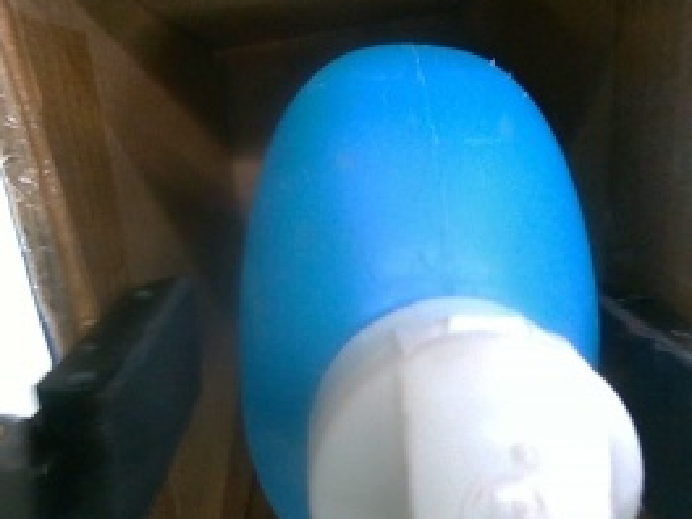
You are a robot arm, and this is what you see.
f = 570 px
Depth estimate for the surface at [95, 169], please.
10.5 cm

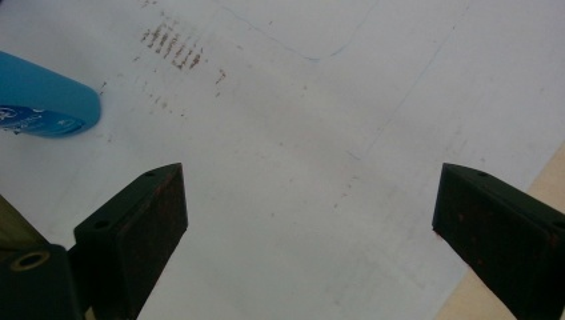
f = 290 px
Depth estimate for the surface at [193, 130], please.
30.5 cm

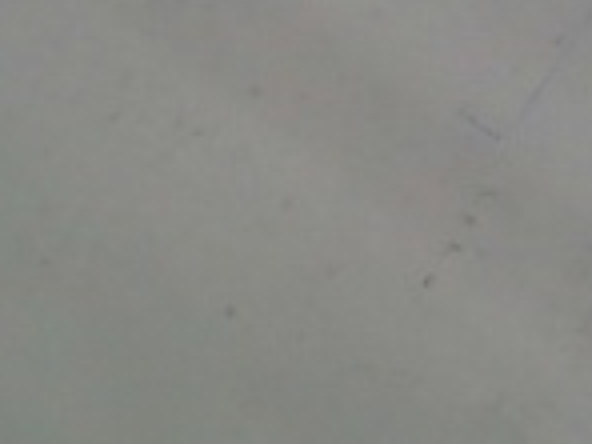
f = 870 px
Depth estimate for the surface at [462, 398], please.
26.7 cm

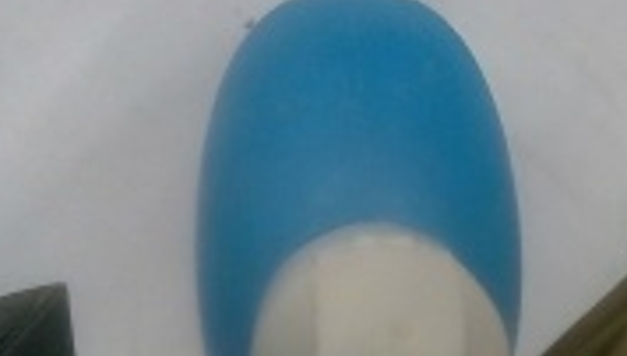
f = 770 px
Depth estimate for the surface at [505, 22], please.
27.8 cm

